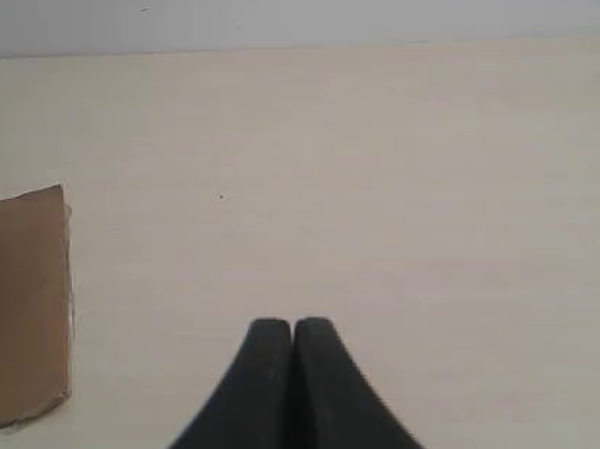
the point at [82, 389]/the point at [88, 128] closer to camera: the point at [82, 389]
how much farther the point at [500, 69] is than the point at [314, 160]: 0.116 m
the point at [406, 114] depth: 0.572 m
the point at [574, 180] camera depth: 0.494 m
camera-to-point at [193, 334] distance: 0.384 m
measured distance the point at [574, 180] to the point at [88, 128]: 0.367 m
